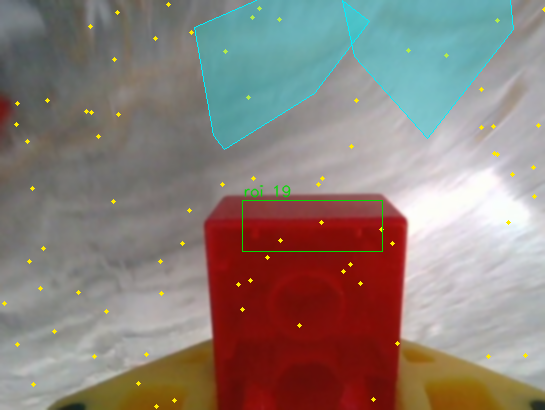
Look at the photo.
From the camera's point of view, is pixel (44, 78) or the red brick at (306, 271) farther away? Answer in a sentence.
Pixel (44, 78) is further.
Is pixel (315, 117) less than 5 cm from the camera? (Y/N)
N.
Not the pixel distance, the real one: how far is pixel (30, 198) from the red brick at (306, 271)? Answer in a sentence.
They're about 9.8 cm apart.
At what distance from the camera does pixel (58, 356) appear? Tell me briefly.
13.4 cm from the camera.
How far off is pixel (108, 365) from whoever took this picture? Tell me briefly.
Maybe 13.6 cm.
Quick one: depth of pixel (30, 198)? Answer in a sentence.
That's 12.1 cm.
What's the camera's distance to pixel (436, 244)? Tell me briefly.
Roughly 13.4 cm from the viewpoint.
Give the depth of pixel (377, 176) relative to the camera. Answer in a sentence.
It's roughly 12.7 cm from the lens.
